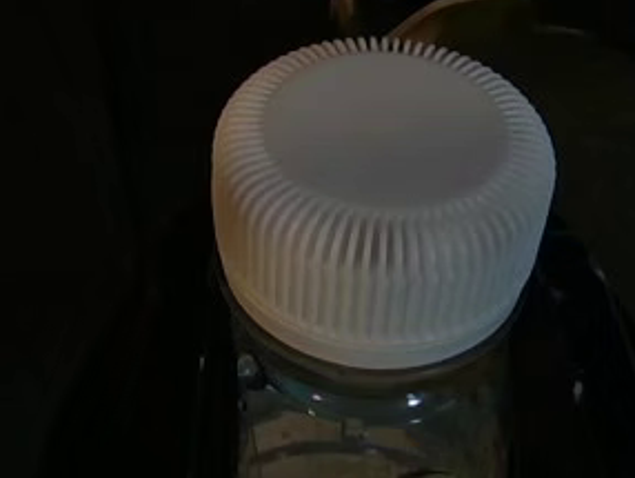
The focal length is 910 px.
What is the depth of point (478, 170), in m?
0.074
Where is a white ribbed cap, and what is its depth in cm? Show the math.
Pixel: (385, 170)
Edge pixels: (214, 204), (549, 204)
Apparent span = 549 − 214 = 335 px
Actual span ≈ 2.8 cm
Distance = focal length × actual span ÷ apparent span = 910 × 2.8 ÷ 335 = 7.6 cm
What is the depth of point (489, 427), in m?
0.079
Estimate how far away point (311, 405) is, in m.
0.078
